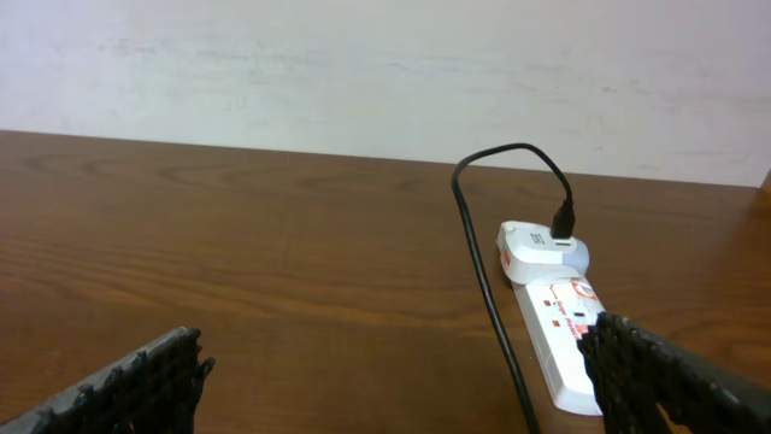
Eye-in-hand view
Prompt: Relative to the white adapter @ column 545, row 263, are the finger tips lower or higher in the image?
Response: In the image, the finger tips appear lower than the white adapter @ column 545, row 263.

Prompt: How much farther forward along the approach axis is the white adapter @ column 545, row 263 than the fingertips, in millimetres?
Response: Approx. 212 mm.

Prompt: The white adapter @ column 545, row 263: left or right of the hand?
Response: For the white adapter @ column 545, row 263, it's right.

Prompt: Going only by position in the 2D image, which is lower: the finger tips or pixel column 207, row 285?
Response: In the 2D image, the finger tips appear lower than pixel column 207, row 285.

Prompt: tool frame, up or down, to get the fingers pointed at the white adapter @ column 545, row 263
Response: The gripper should go down.

